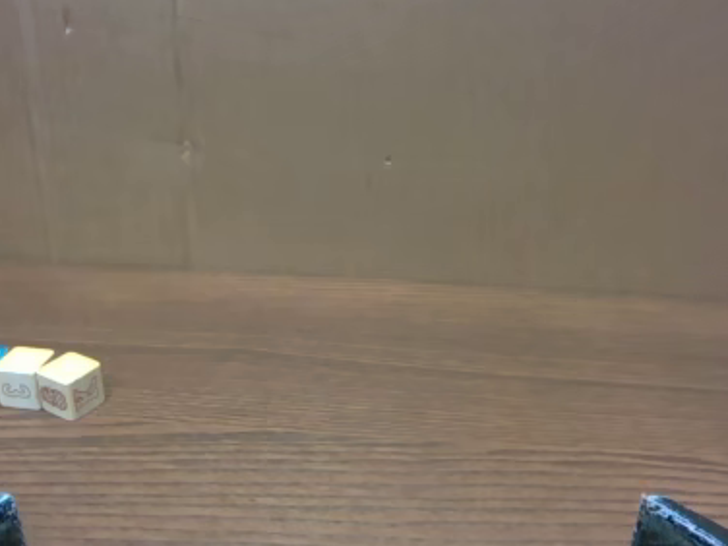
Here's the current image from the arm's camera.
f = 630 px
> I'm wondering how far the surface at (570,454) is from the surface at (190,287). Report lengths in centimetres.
37.4 cm
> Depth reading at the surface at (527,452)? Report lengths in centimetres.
40.0 cm
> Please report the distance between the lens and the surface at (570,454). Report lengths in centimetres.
40.1 cm
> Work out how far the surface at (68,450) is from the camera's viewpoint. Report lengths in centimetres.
37.3 cm
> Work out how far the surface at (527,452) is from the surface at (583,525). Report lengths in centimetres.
6.3 cm
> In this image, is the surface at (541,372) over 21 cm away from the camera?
yes
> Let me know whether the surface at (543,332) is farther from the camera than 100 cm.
no
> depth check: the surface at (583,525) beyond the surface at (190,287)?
no
